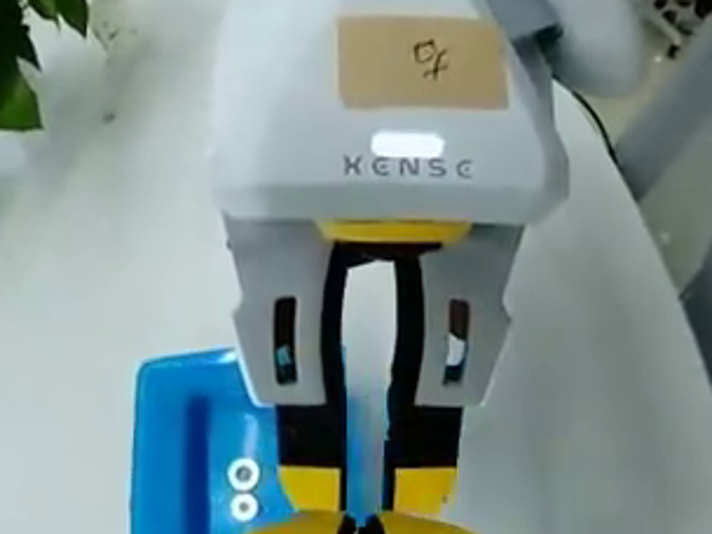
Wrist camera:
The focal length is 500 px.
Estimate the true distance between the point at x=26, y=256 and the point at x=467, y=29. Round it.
48 cm.
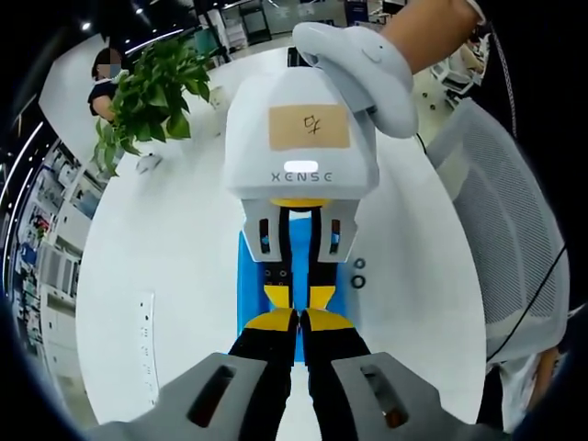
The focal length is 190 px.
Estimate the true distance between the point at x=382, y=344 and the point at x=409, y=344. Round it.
4 cm.
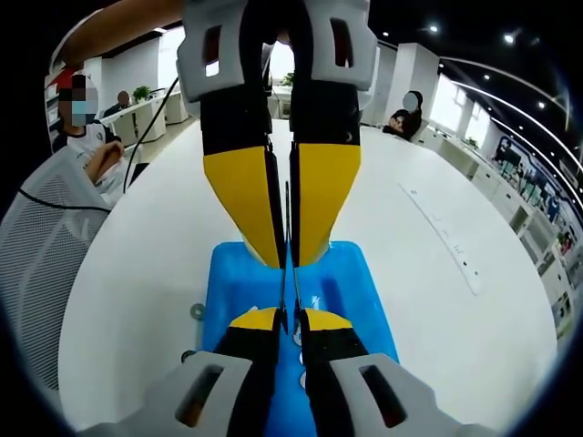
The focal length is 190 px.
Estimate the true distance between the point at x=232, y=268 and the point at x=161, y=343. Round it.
10 cm.
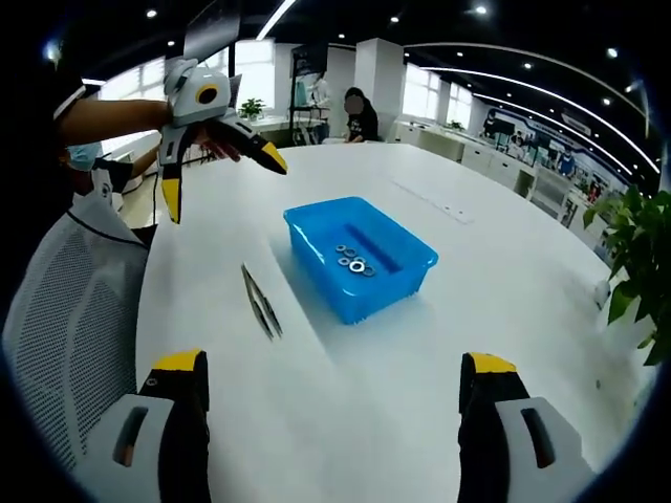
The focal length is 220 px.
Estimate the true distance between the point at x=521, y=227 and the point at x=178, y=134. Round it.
72 cm.
